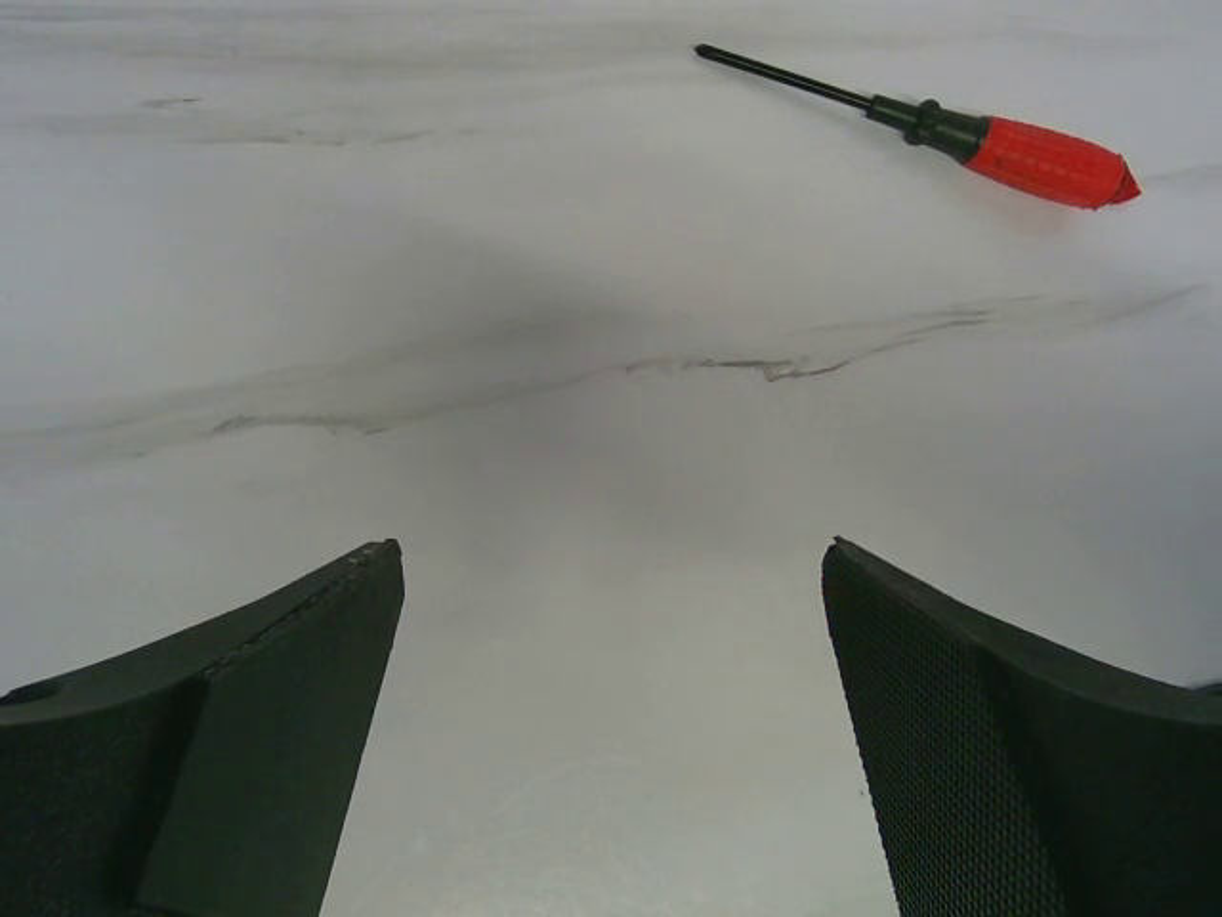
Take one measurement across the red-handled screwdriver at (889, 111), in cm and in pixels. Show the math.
Actual size ≈ 18.3 cm
Endpoints: (695, 47), (1137, 194)
Apparent size = √((1137 − 695)² + (194 − 47)²) = 466 px
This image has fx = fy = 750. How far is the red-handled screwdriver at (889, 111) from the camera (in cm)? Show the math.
Distance = focal length × actual size / apparent size = 750 × 18.3 / 466 = 29.5 cm
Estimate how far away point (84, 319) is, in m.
0.222
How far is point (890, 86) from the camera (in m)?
0.286
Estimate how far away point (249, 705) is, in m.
0.092
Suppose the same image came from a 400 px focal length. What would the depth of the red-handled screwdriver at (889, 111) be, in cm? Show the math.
Distance = focal length × actual size / apparent size = 400 × 18.3 / 466 = 15.7 cm
